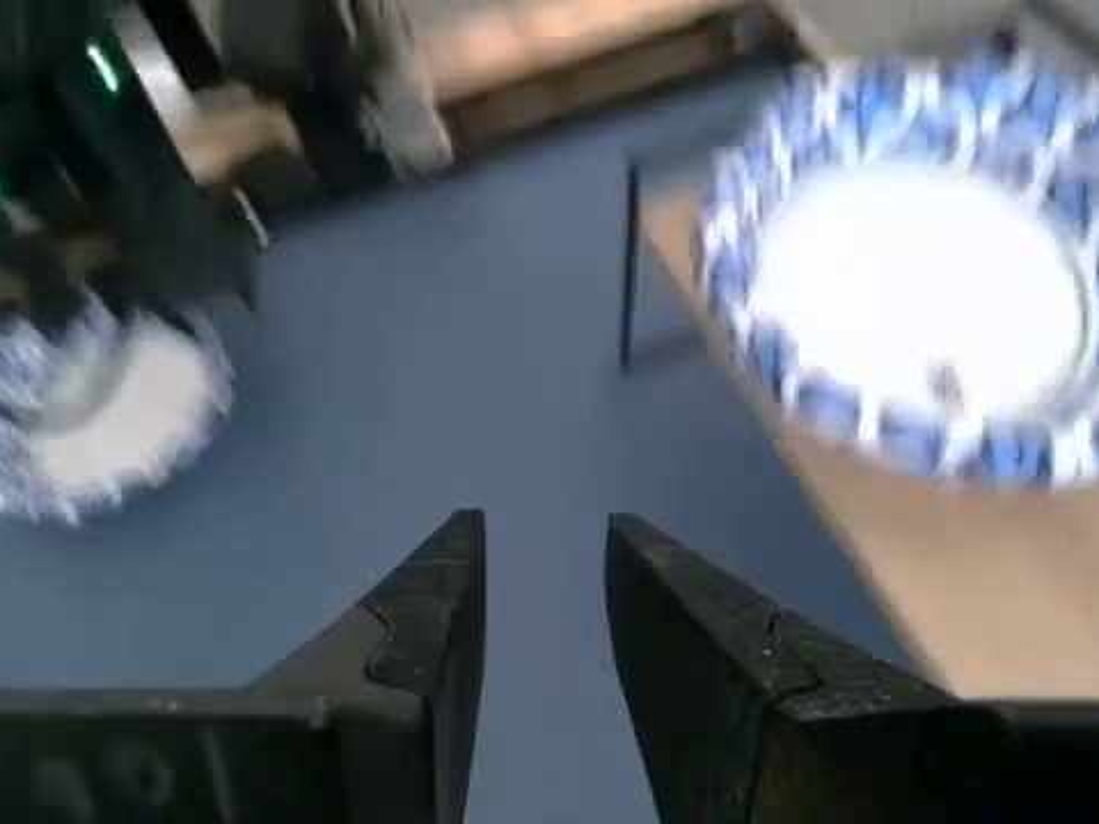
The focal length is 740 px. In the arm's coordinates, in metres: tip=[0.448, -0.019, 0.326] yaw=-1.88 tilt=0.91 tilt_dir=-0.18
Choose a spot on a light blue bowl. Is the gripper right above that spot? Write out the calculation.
Light blue bowl: at (1022, 127)
Spot straight below the gripper: (590, 768)
Error right in the image ≈ 0.200 m
Error up in the image ≈ 0.224 m
Image right, in the arm's axes = (cos(yaw), sin(yaw)) = (cos(-1.88), sin(-1.88)) = (-0.304, -0.953)
Image up, in the arm's axes = (-sin(yaw), cos(yaw)) = (0.953, -0.304)
Move = error right × image right + error up × image up = 0.200 × (-0.304, -0.953) + 0.224 × (0.953, -0.304) = (0.153, -0.259) m
New position = tip + move = (0.448, -0.019) + (0.153, -0.259) = (0.601, -0.278) m
Length of the move = √(0.153² + (-0.259)²) = 0.301 m
Lined up (within 0.02 m)? 0.301 ≥ 0.02, so no
